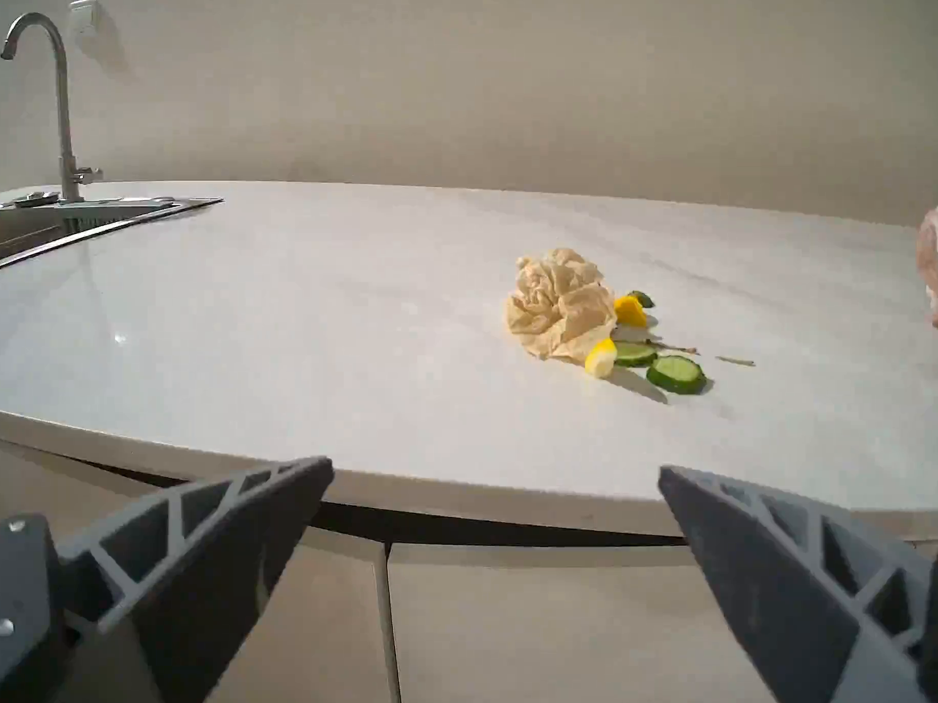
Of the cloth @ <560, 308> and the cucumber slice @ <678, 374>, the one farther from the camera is the cloth.
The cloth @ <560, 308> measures 5.9 cm across.
